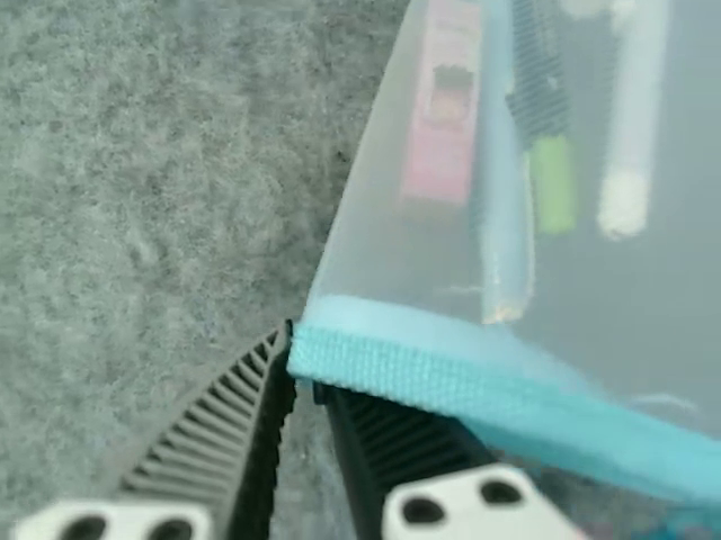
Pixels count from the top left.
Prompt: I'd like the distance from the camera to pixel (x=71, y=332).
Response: 0.164m

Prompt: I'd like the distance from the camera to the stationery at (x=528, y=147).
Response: 0.151m

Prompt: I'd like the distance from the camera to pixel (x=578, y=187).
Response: 0.151m

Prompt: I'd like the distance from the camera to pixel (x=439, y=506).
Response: 0.069m

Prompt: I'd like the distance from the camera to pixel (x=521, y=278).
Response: 0.147m

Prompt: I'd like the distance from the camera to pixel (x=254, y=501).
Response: 0.082m

